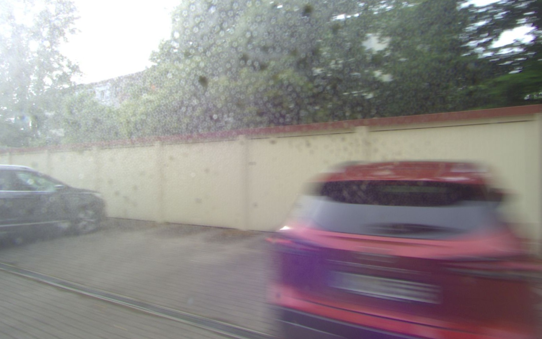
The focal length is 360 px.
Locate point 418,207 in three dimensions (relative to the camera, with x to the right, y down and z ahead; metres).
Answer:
(0.95, 0.24, 2.40)

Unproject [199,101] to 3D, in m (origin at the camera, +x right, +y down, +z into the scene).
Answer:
(-2.71, -2.49, 13.41)

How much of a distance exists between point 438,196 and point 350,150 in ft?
17.2

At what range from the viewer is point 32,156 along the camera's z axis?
43.9 feet

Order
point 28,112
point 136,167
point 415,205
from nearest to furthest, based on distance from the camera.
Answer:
point 415,205
point 136,167
point 28,112

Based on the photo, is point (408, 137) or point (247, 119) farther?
point (247, 119)

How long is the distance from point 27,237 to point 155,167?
3602 millimetres

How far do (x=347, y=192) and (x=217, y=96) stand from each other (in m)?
11.2

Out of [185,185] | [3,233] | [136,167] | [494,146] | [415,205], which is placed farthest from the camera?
[136,167]

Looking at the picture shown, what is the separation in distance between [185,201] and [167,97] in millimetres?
6481

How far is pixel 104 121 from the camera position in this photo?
19.4 metres

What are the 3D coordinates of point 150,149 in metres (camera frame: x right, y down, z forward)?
(-3.54, -0.56, 10.29)

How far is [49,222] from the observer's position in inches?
303

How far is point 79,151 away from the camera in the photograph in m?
12.0

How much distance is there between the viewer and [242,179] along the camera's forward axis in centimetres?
871

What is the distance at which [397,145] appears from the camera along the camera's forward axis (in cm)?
716

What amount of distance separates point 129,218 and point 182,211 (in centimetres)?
225

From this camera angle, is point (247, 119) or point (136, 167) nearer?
point (136, 167)

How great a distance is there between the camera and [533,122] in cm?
635

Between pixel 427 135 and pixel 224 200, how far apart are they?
4.81 meters

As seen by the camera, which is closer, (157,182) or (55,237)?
(55,237)

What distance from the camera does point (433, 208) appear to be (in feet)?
7.94

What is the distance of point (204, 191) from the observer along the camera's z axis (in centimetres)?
936
